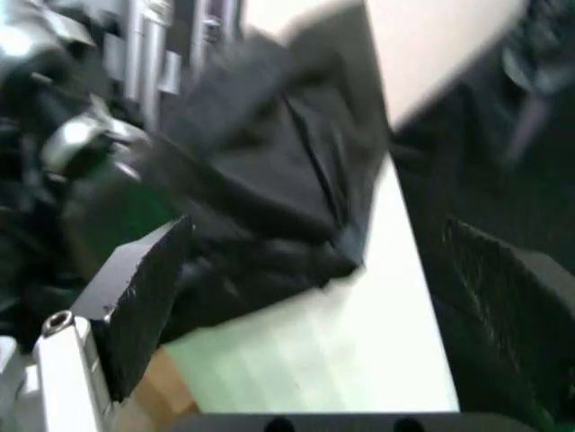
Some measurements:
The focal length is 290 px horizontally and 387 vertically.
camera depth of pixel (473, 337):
11.9 in.
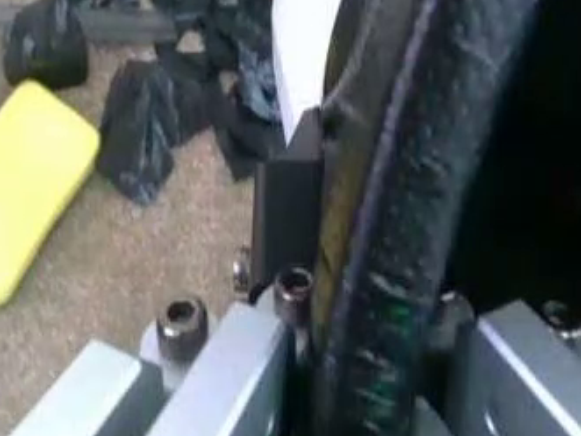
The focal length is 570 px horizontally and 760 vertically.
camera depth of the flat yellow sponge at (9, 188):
14.9 in.
